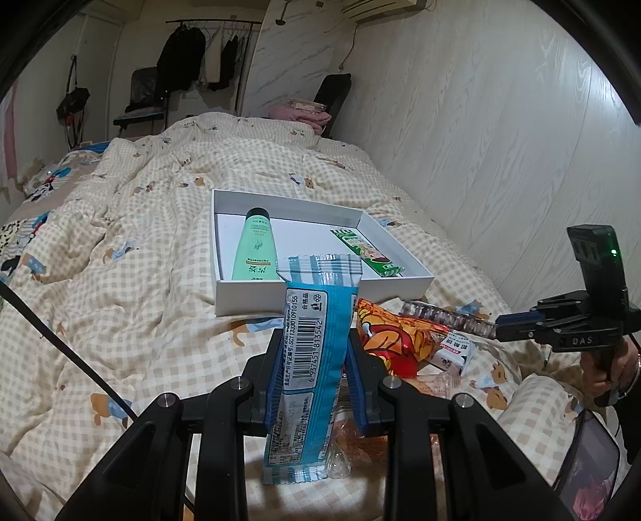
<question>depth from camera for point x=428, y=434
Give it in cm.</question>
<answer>5.4 centimeters</answer>
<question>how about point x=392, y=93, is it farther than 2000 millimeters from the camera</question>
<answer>no</answer>
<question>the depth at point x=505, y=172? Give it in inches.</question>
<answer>21.7 inches</answer>
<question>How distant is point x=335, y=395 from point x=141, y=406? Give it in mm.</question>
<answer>147 millimeters</answer>
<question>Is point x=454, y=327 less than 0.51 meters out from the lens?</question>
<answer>yes</answer>
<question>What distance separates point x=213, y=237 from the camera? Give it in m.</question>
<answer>0.218 meters</answer>
